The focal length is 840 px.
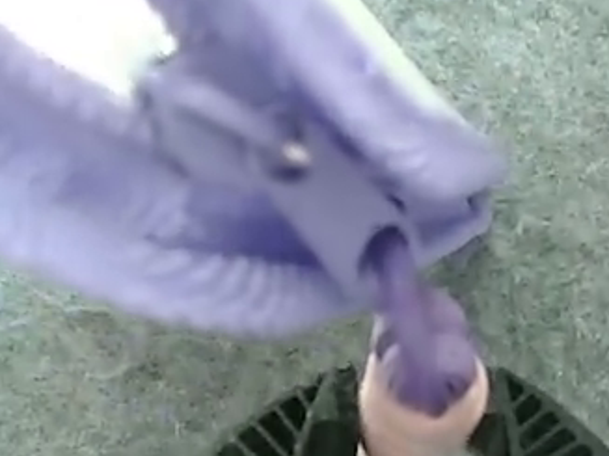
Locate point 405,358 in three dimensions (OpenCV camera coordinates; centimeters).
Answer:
(1.4, 1.8, 11.6)

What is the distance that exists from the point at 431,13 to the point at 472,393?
0.600 feet

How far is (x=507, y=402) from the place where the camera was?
0.121 metres

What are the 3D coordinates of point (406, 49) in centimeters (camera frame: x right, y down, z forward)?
(3.3, -5.7, 26.8)

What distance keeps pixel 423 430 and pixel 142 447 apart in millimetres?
120

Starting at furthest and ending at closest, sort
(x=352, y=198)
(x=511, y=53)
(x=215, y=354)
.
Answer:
(x=511, y=53), (x=215, y=354), (x=352, y=198)

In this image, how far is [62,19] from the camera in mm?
268

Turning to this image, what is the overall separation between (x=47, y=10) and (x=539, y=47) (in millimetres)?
152

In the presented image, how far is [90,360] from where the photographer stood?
0.228 metres

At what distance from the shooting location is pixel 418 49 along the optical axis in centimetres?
26.9

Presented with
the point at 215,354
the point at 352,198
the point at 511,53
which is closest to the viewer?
the point at 352,198

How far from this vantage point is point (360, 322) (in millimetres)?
233

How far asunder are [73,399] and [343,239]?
135 mm

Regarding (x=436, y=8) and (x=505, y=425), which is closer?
(x=505, y=425)

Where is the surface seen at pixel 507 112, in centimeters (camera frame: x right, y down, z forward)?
(6.4, -3.7, 26.1)

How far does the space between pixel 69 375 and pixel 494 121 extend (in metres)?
0.142

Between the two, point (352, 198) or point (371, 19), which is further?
point (371, 19)

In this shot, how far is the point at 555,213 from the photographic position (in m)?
0.248

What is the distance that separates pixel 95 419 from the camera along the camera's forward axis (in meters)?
0.222

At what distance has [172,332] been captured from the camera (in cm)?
23.1

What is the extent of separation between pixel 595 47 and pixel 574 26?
0.033 feet

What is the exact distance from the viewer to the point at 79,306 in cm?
23.3
